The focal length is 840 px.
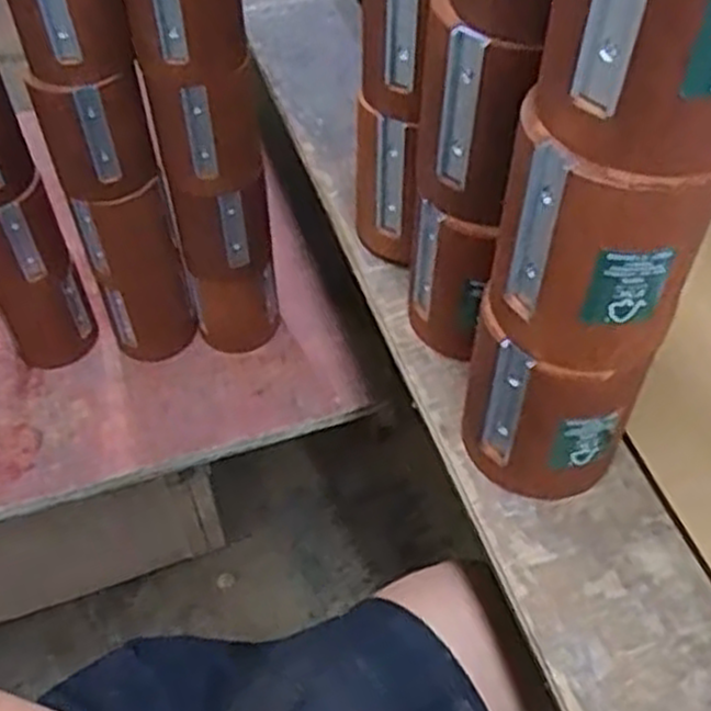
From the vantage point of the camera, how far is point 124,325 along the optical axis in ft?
2.496

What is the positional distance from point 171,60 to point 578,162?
1.171 ft

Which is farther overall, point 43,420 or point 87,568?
point 87,568

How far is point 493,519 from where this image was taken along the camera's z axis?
430 mm

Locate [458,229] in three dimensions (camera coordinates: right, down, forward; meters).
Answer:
(0.051, -0.063, 0.418)

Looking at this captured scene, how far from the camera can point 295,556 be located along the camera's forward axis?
1169mm

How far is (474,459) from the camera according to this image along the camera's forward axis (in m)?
0.440

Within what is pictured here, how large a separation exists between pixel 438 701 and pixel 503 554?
95 millimetres

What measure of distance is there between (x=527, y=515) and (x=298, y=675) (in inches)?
5.87

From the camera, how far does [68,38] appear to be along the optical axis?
0.552 m

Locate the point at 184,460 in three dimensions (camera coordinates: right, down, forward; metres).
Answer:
(-0.149, 0.090, 0.729)

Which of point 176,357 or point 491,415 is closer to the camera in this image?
point 491,415

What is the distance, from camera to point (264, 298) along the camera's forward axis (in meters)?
0.771

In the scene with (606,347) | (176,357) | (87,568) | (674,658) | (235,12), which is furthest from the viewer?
(87,568)

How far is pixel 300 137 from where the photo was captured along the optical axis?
24.85 inches

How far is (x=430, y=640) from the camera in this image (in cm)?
47.7

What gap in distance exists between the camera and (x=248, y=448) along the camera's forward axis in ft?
2.432

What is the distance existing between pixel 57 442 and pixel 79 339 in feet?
0.344

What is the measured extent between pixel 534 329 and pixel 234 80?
1.107 feet

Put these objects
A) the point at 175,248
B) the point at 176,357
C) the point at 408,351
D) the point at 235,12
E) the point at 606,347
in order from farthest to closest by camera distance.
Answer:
1. the point at 176,357
2. the point at 175,248
3. the point at 235,12
4. the point at 408,351
5. the point at 606,347

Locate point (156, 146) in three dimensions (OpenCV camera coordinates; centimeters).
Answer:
(-15.3, -16.1, 62.8)

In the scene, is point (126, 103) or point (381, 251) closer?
point (381, 251)

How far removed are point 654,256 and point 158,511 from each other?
82.4cm
